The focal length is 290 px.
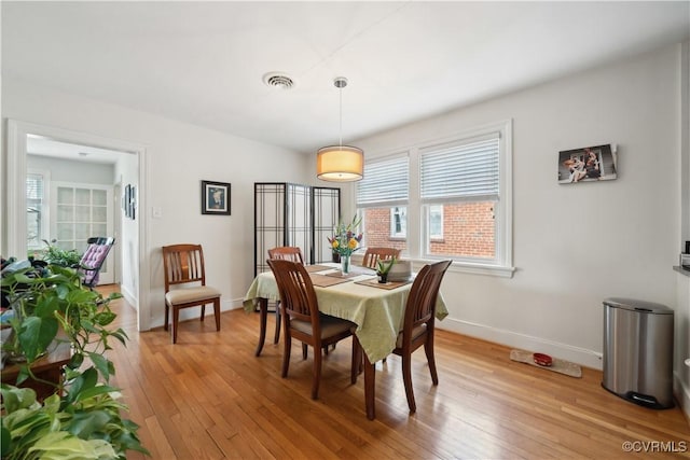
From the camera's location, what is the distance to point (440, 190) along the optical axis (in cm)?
332

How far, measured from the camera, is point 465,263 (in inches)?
120

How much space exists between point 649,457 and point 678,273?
1.26 m

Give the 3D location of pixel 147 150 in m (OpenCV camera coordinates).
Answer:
(-2.23, -0.90, 3.22)

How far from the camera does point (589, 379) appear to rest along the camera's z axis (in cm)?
218

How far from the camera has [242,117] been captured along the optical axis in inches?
132

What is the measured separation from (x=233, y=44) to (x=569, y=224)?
3024 millimetres

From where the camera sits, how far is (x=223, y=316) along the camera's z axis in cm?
372

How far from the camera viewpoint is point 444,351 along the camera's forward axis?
8.80ft

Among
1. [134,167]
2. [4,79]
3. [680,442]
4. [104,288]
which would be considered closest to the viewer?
[680,442]

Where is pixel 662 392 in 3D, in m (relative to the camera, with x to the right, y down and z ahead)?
(2.05, 1.05, 1.84)

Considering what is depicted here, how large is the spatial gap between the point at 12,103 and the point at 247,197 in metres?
2.32

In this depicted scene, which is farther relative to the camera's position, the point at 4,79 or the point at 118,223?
the point at 118,223

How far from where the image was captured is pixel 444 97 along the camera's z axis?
9.25 ft

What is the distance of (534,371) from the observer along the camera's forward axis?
7.60 ft

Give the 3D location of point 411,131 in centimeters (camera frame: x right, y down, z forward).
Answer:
(82, -122, 354)

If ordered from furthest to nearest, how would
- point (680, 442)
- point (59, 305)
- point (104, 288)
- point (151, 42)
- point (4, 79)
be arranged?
point (104, 288)
point (4, 79)
point (151, 42)
point (680, 442)
point (59, 305)

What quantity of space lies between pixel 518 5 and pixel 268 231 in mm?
3479

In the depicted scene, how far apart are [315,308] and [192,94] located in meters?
2.39

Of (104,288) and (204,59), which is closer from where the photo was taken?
(204,59)

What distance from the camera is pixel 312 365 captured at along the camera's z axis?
7.98 ft

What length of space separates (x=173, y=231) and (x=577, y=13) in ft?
13.5
